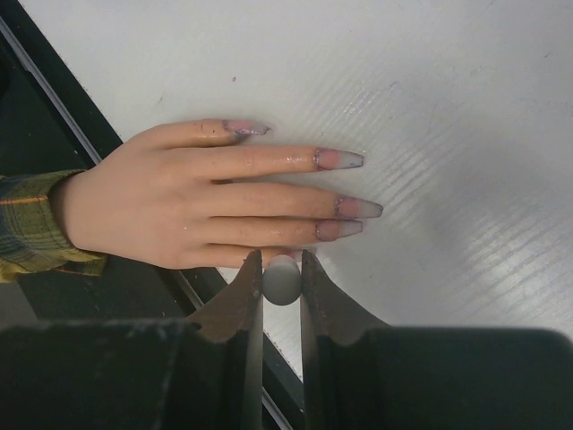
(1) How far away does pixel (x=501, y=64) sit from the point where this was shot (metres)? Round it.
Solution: About 0.16 m.
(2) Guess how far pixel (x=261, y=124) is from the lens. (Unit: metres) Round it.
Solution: The camera is 0.20 m from pixel (x=261, y=124).
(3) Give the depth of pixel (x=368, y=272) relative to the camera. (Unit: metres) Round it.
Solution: Around 0.18 m.
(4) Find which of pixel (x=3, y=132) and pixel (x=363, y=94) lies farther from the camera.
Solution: Pixel (x=3, y=132) is further away.
